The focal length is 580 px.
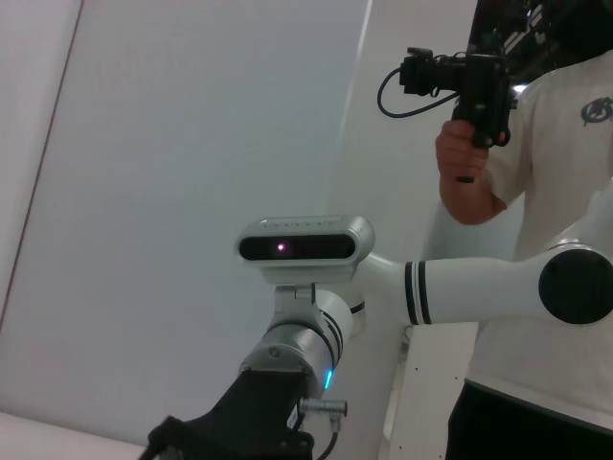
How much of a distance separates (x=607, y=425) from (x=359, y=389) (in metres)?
1.00

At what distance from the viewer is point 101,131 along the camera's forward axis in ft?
2.67

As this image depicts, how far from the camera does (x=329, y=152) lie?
2.685ft

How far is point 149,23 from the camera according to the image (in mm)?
823

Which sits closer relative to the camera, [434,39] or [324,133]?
[324,133]

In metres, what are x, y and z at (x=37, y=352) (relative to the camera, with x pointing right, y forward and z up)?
(-0.355, 0.798, -0.161)

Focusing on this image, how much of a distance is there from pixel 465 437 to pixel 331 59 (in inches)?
25.41

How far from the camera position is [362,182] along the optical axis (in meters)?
1.86

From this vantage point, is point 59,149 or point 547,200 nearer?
point 59,149

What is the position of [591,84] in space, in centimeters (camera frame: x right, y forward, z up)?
(48.1, 97.5, 24.6)

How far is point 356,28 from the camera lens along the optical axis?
825mm

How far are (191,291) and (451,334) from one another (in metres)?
1.11

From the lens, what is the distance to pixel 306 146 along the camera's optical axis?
0.82 metres

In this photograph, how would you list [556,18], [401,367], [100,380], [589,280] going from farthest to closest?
[401,367] > [556,18] > [100,380] > [589,280]

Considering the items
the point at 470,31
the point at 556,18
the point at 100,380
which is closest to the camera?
the point at 100,380

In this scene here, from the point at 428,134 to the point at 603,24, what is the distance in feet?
2.65

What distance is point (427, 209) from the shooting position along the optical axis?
1.87 meters

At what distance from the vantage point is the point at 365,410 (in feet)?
5.78

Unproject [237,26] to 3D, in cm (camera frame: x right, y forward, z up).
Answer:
(-8.8, 82.3, 29.1)

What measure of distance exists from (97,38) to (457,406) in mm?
820

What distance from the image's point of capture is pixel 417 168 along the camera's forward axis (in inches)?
73.64

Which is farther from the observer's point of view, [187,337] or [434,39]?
[434,39]

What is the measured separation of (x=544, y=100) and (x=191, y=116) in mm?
622
